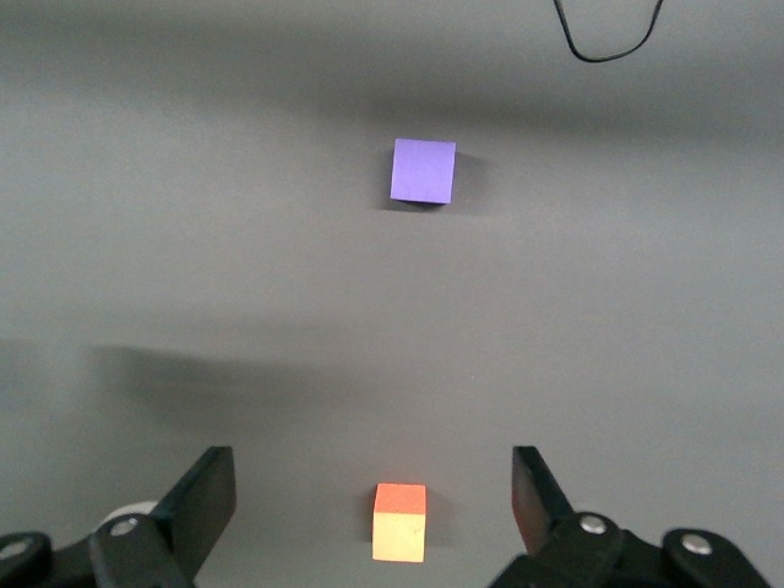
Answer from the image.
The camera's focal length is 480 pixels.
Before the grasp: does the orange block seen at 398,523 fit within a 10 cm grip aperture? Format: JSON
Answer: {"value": true}
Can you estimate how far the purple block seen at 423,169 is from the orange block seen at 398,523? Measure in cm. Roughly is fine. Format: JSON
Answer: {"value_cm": 39}
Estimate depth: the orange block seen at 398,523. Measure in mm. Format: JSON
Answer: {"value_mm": 542}
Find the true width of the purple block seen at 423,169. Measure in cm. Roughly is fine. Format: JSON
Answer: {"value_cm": 6}
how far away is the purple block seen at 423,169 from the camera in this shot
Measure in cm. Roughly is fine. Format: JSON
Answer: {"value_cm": 48}
